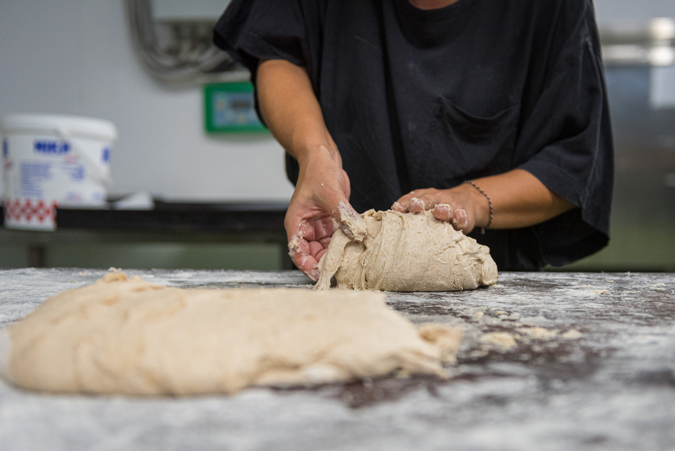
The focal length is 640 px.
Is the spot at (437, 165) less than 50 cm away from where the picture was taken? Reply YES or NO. NO
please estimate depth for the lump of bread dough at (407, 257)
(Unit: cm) 76.7 cm
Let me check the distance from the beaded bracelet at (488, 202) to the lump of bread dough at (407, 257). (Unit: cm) 15.6 cm
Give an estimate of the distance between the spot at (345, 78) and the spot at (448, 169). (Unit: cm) 20.7 cm
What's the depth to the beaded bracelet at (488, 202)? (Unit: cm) 84.8 cm
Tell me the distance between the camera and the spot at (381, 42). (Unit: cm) 96.0 cm
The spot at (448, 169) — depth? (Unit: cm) 92.4 cm
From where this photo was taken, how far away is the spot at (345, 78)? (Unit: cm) 96.6 cm
